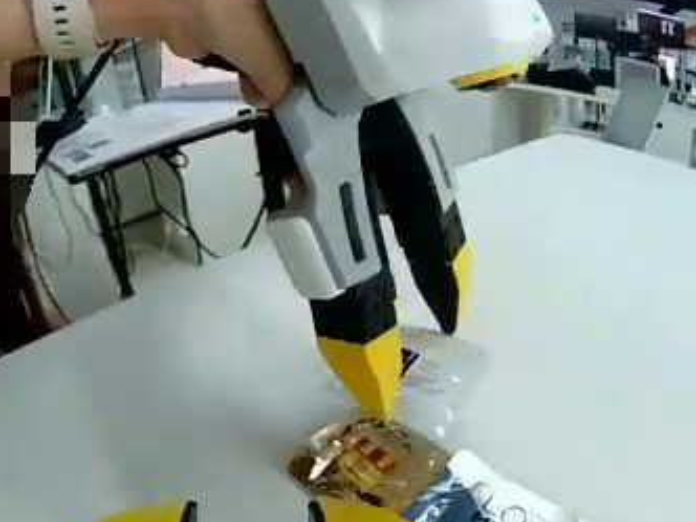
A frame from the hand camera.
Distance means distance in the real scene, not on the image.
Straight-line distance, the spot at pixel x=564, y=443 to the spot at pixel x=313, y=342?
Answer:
It comes to 172 millimeters.
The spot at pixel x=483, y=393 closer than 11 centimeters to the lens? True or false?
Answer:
false
